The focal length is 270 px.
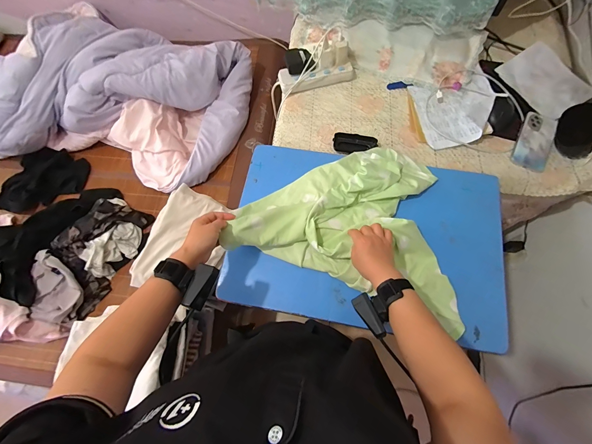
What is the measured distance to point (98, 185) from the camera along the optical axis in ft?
3.698

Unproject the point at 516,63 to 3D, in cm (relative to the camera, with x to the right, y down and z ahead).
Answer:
(63.1, -45.5, 77.8)

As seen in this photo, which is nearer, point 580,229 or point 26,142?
point 580,229

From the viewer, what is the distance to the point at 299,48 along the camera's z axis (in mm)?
791

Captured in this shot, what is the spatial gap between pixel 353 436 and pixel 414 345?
219 mm

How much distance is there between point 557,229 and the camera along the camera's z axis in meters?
0.804

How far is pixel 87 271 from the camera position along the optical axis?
3.116ft

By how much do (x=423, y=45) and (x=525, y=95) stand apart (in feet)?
1.033

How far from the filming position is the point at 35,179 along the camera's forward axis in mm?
1108

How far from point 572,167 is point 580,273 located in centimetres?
29.3

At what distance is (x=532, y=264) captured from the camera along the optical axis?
35.00 inches

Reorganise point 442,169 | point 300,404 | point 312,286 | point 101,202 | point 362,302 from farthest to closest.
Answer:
point 101,202 > point 442,169 > point 312,286 > point 362,302 > point 300,404

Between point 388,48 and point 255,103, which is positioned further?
point 255,103

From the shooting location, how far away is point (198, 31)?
130.6cm

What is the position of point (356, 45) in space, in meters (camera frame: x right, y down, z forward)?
(0.182, -0.527, 0.809)

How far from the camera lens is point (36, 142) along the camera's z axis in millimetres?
1081

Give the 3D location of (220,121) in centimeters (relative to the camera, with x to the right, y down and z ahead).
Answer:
(-30.1, -39.9, 107.7)

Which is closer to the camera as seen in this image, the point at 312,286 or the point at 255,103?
the point at 312,286

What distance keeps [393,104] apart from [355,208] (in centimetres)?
35.6

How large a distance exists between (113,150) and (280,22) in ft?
3.145

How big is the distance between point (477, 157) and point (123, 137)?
118.0 centimetres

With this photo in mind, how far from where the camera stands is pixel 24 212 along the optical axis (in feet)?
3.656

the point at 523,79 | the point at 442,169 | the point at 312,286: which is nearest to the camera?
the point at 312,286
